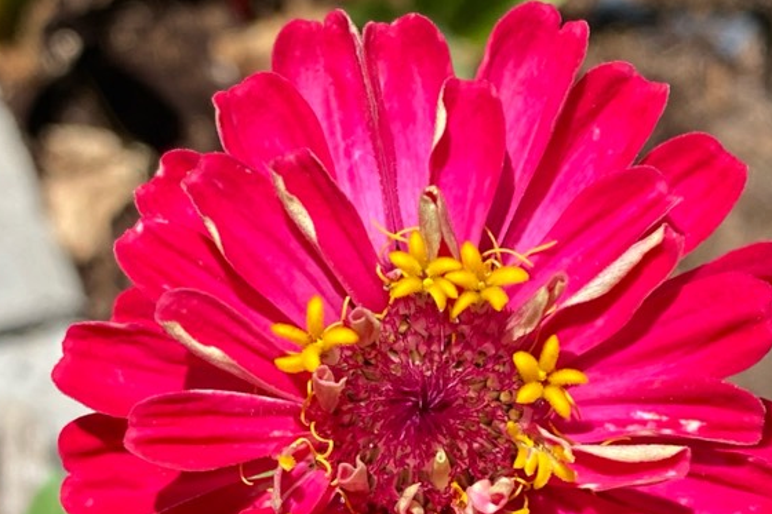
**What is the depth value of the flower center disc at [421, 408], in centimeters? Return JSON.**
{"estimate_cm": 17.6}

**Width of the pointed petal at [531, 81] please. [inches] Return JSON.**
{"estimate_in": 0.3}

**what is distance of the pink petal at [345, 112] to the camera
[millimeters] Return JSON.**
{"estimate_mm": 165}

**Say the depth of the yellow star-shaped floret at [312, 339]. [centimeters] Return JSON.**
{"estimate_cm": 16.5}

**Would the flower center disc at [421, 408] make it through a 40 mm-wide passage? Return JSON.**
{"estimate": true}

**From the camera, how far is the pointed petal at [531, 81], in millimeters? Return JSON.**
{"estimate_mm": 163}

